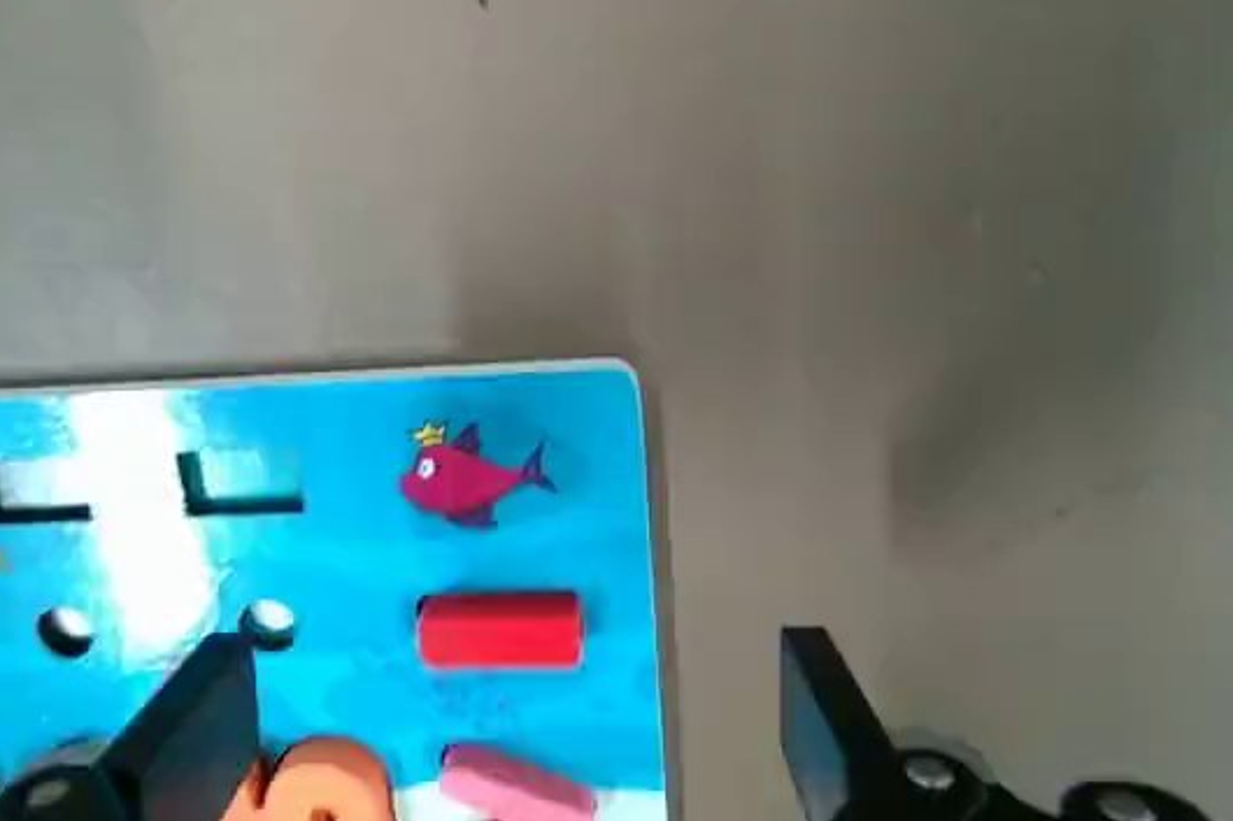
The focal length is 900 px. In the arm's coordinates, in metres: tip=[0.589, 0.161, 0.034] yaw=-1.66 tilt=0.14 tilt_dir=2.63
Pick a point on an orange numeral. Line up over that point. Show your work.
Orange numeral: at (291, 808)
Going straight down, the gripper lands at: (540, 556)
Gap right in the picture ≈ -0.055 m
Gap up in the picture ≈ -0.058 m
Picture right, in the arm's axes = (cos(yaw), sin(yaw)) = (cos(-1.66), sin(-1.66)) = (-0.089, -0.996)
Picture up, in the arm's axes = (-sin(yaw), cos(yaw)) = (0.996, -0.089)
Move = gap right × picture right + gap up × picture up = -0.055 × (-0.089, -0.996) + (-0.058) × (0.996, -0.089) = (-0.053, 0.060) m
Goal = tip + move = (0.589, 0.161) + (-0.053, 0.060) = (0.536, 0.221) m
Distance to move = √((-0.053)² + 0.060²) = 0.080 m
Lined up before the move (within 0.02 m)? 0.080 ≥ 0.02, so no
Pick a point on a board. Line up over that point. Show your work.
Board: at (291, 433)
Going straight down, the gripper lands at: (540, 556)
Gap right in the picture ≈ -0.050 m
Gap up in the picture ≈ 0.027 m
Picture right, in the arm's axes = (cos(yaw), sin(yaw)) = (cos(-1.66), sin(-1.66)) = (-0.089, -0.996)
Picture up, in the arm's axes = (-sin(yaw), cos(yaw)) = (0.996, -0.089)
Move = gap right × picture right + gap up × picture up = -0.050 × (-0.089, -0.996) + 0.027 × (0.996, -0.089) = (0.031, 0.047) m
Goal = tip + move = (0.589, 0.161) + (0.031, 0.047) = (0.620, 0.208) m
Distance to move = √(0.031² + 0.047²) = 0.056 m
Lined up before the move (within 0.02 m)? 0.056 ≥ 0.02, so no
